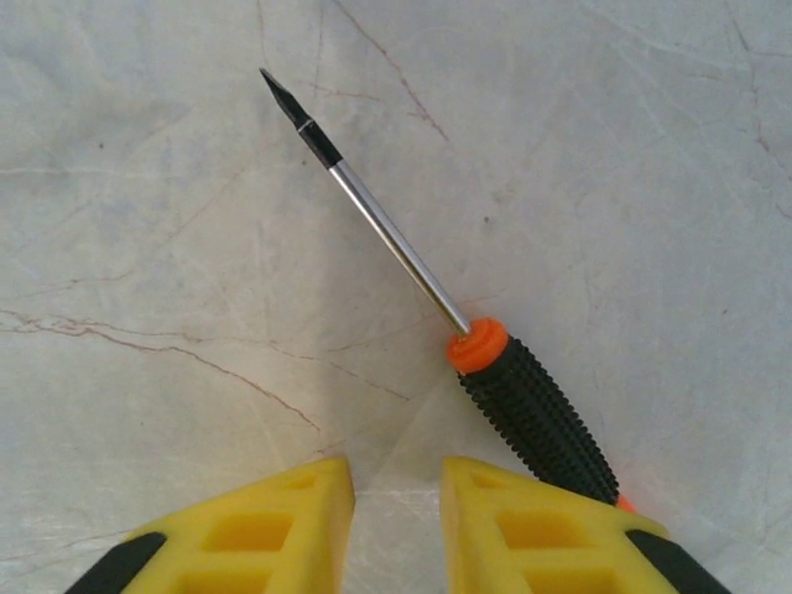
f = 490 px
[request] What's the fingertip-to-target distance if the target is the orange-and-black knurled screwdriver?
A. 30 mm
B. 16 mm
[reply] A.
